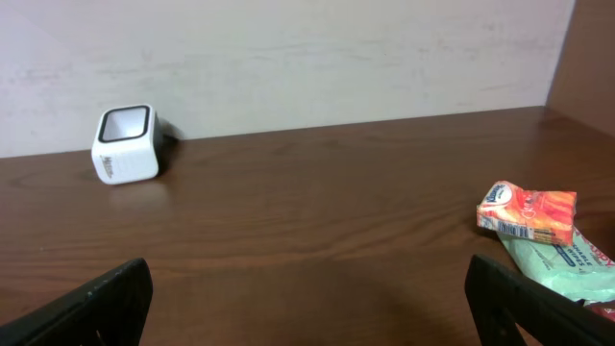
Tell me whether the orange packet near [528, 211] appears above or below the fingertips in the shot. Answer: above
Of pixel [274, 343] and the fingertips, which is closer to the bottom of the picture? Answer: pixel [274, 343]
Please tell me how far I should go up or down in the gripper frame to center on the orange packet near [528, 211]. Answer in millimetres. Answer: down by 79 mm
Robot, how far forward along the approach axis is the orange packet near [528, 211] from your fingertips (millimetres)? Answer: 170 mm
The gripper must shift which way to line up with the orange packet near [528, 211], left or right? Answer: right
